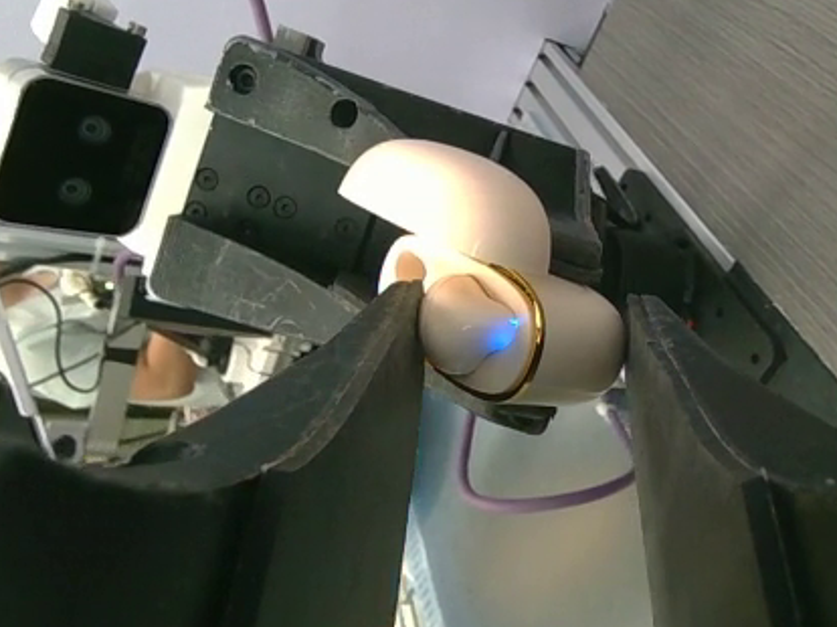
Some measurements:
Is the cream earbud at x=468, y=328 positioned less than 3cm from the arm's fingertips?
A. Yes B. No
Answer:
A
